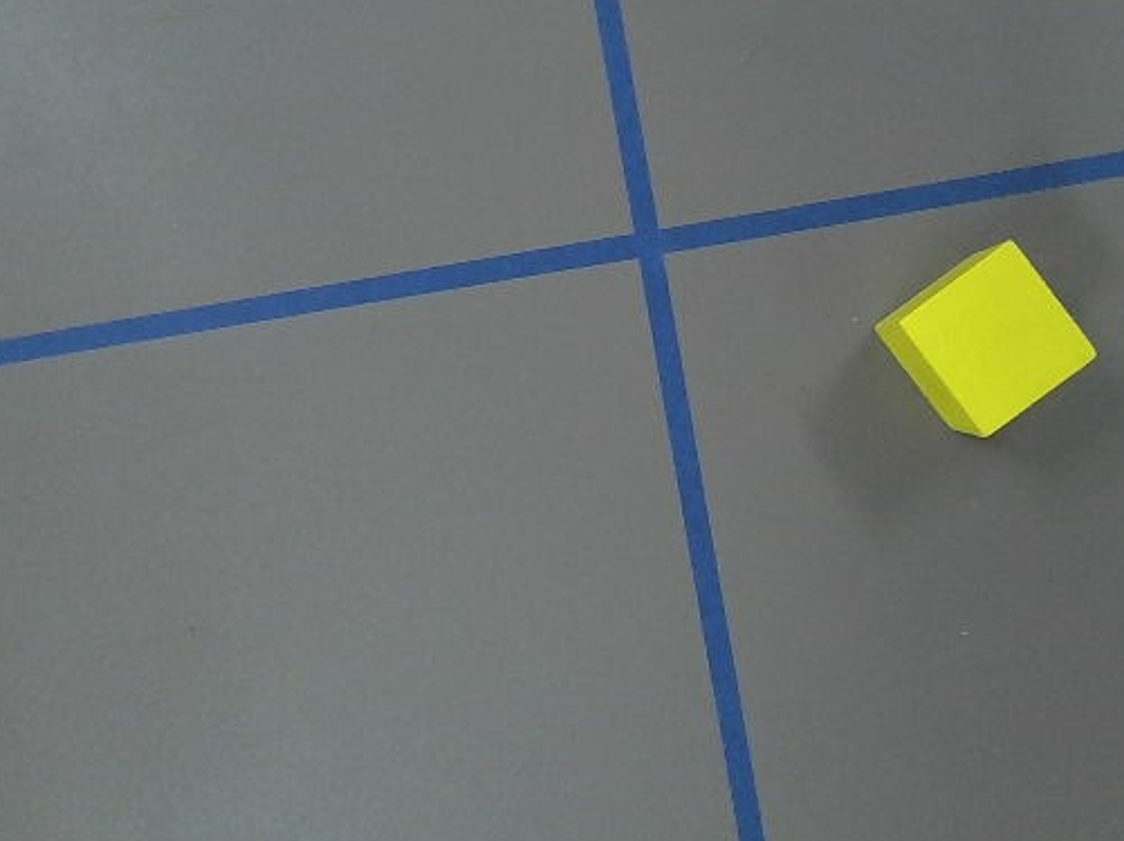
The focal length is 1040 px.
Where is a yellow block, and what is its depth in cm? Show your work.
Position in the image: (988, 339)
Edge pixels: (940, 279), (1033, 405)
Span in the image = sqrt((1033 - 940)^2 + (405 - 279)^2) = 157 px
Actual span: about 5.6 cm
Distance = focal length * actual span / span in the image = 1040 * 5.6 / 157 = 37.1 cm
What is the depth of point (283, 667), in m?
0.421
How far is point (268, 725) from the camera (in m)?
0.421
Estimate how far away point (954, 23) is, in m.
0.423
